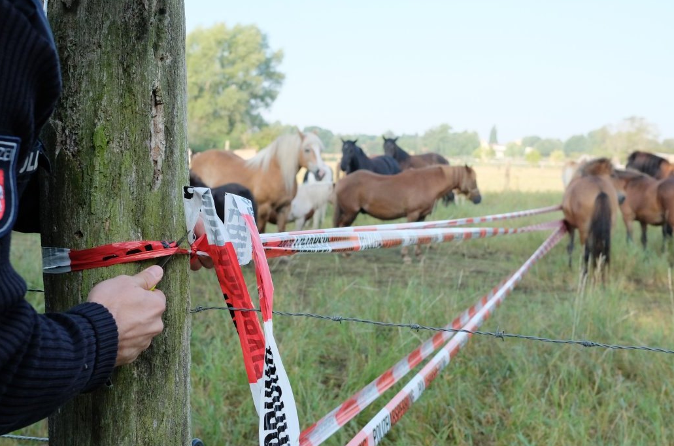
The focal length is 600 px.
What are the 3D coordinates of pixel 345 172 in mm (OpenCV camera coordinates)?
(202, -1212, 14431)

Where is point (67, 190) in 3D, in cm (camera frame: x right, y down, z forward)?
(-57, -7, 127)

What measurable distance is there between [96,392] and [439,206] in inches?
597

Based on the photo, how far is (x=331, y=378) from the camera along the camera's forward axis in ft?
12.5

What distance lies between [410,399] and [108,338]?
61.4 inches

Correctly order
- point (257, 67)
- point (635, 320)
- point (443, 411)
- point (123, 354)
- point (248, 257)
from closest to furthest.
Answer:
1. point (123, 354)
2. point (248, 257)
3. point (443, 411)
4. point (635, 320)
5. point (257, 67)

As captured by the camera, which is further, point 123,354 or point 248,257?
point 248,257

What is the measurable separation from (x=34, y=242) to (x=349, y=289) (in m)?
6.58

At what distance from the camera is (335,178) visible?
27.9 metres

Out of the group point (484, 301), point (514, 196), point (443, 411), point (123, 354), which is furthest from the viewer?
point (514, 196)

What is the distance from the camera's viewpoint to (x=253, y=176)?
9608mm

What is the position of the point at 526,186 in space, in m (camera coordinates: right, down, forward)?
(8.36, -1.60, 26.66)

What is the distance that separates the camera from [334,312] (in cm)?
453

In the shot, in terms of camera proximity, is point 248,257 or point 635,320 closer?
point 248,257

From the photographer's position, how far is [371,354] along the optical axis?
12.4 feet

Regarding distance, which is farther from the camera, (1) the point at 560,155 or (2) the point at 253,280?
(1) the point at 560,155

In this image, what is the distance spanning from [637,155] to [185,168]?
15.5 meters

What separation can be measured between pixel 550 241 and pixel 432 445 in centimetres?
501

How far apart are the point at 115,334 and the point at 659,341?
13.6 feet

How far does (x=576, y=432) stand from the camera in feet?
9.75

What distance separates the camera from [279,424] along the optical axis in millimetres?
1248

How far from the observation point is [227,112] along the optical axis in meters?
50.1

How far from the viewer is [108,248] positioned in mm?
1247
